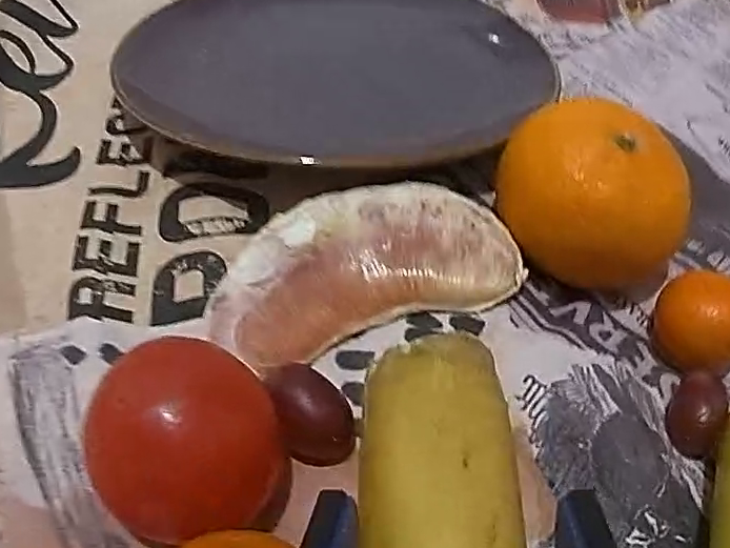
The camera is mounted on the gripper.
**If a spotlight sweeping sideways lit the tomato near (186, 457) first and then the peeled pomelo segment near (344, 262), which way was it moving, right or left?**
Right

**From the camera's view, does putting your hand on the left side of the tomato near (186, 457) and pushing move the tomato near (186, 457) toward the peeled pomelo segment?**
Yes

